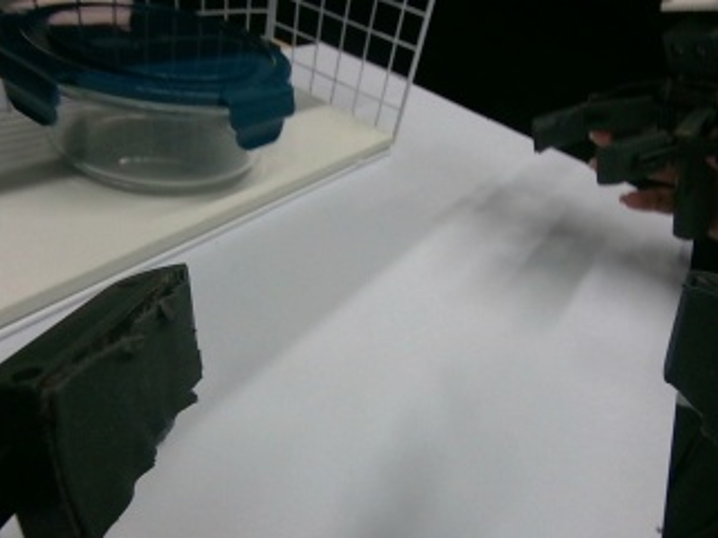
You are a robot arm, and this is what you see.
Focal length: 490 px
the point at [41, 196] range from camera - 10.1 inches
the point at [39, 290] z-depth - 8.3 inches
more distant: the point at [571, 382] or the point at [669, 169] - the point at [669, 169]
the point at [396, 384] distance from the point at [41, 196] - 8.1 inches
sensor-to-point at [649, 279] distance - 14.4 inches
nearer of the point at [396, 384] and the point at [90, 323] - the point at [90, 323]
